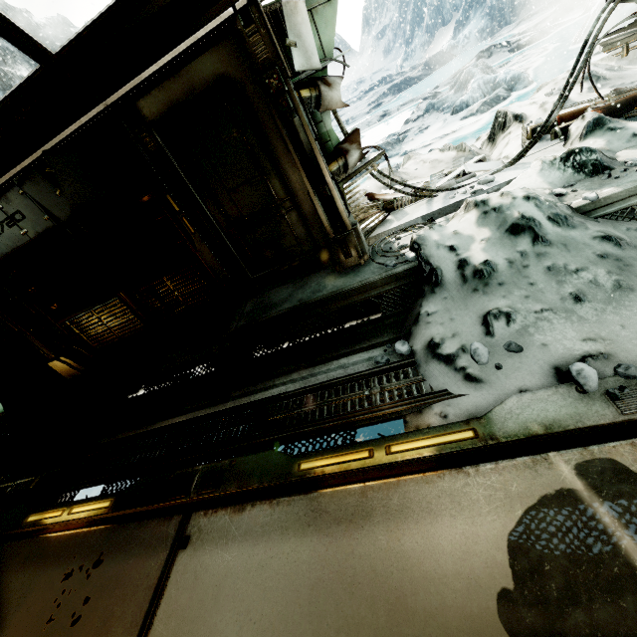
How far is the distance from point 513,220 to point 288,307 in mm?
2559

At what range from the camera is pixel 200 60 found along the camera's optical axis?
128 inches

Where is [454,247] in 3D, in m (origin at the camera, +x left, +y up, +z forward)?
(-1.37, 0.72, 3.20)

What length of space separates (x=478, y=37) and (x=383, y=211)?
42.1 metres

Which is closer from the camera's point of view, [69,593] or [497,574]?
[497,574]

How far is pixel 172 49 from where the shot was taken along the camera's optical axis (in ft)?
10.4

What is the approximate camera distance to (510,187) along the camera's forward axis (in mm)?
3715

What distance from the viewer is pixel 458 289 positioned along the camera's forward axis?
119 inches

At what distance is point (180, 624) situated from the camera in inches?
84.5

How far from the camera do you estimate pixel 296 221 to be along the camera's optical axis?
4211 mm

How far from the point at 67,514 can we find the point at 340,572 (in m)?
3.30

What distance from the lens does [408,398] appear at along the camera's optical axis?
2.68 m

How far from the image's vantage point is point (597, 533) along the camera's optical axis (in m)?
1.60

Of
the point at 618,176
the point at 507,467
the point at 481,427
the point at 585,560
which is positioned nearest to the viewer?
the point at 585,560

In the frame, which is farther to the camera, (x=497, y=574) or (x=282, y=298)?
(x=282, y=298)

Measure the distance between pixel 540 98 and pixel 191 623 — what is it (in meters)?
8.85

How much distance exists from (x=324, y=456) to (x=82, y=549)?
2.60 metres

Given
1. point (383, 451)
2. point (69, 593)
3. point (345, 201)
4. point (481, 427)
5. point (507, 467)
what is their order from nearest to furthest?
point (507, 467) → point (481, 427) → point (383, 451) → point (69, 593) → point (345, 201)

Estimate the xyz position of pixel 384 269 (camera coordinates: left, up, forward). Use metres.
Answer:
(-0.76, 0.57, 3.67)

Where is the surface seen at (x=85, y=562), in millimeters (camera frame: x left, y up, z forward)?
(2133, -2233, 2910)

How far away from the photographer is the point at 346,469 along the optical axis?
7.96 feet

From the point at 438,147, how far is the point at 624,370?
10.9 m

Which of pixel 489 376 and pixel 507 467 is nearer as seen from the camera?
pixel 507 467
